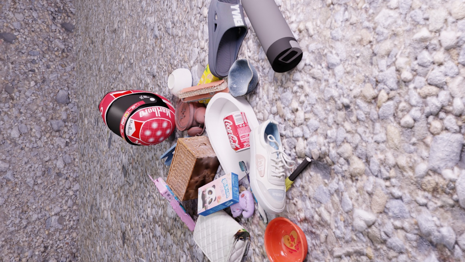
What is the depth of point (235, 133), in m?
0.89
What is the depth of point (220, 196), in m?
0.98
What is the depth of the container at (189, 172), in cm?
111.1
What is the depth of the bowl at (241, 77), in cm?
95.7
